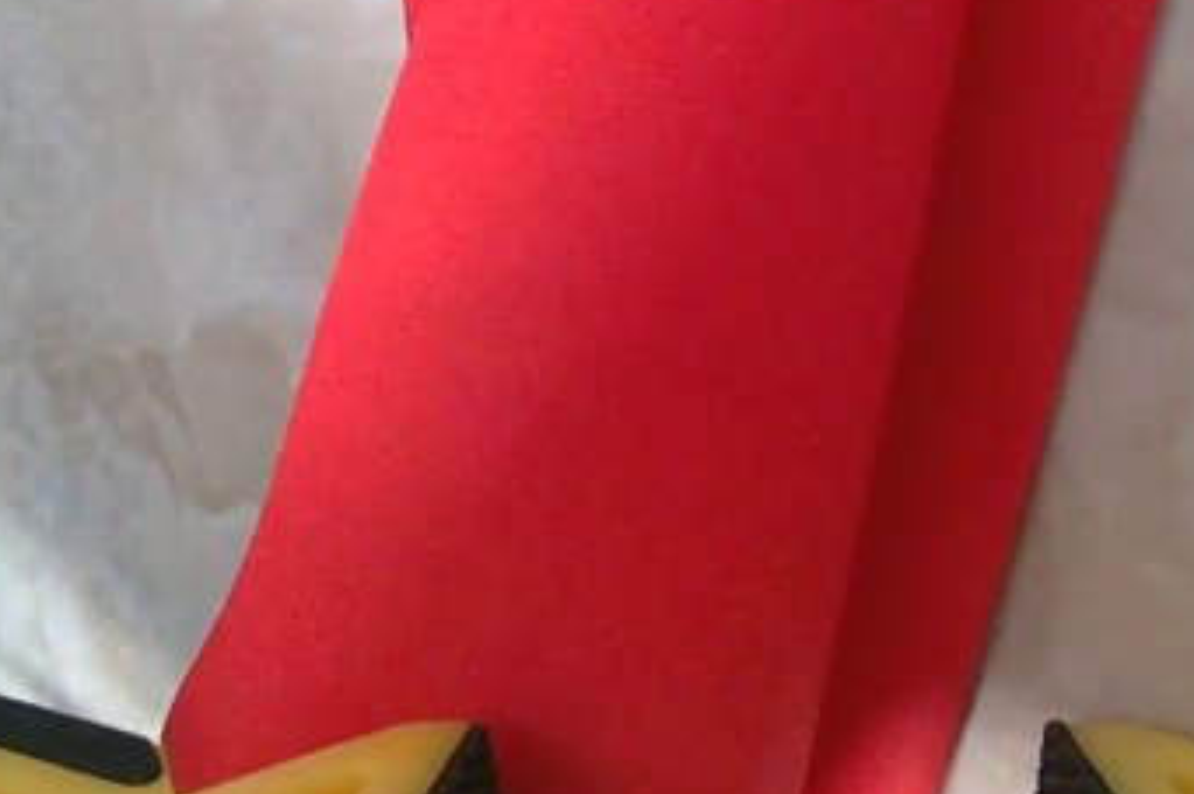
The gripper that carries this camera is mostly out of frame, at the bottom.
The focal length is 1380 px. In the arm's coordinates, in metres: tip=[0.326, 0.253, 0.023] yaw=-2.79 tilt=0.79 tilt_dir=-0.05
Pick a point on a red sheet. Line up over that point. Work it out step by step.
Red sheet: at (698, 327)
Spot straight below the gripper: (802, 772)
Gap right in the image: about -0.004 m
Gap up in the image: about 0.031 m
Image right, in the arm's axes = (cos(yaw), sin(yaw)) = (cos(-2.79), sin(-2.79)) = (-0.939, -0.344)
Image up, in the arm's axes = (-sin(yaw), cos(yaw)) = (0.344, -0.939)
Move = gap right * image right + gap up * image up = -0.004 * (-0.939, -0.344) + 0.031 * (0.344, -0.939) = (0.014, -0.028) m
New position = tip + move = (0.326, 0.253) + (0.014, -0.028) = (0.340, 0.225) m
Distance to move = sqrt(0.014^2 + (-0.028)^2) = 0.031 m
Lined up before moving (within 0.02 m)? 0.031 >= 0.02, so no
